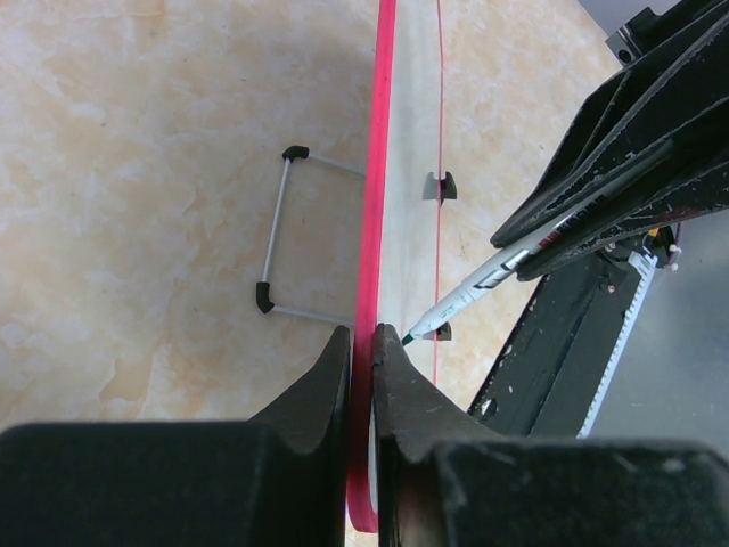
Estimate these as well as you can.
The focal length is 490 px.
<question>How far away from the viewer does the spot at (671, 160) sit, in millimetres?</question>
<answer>152 mm</answer>
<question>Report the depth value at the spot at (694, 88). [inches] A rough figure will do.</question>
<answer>5 in</answer>
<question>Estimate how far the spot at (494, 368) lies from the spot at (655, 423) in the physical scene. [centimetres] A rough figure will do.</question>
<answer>23 cm</answer>
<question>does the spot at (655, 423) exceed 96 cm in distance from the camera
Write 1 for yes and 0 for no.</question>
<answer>0</answer>
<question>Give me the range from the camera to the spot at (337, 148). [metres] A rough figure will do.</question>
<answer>0.48 m</answer>
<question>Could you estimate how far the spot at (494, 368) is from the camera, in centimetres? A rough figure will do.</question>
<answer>49 cm</answer>
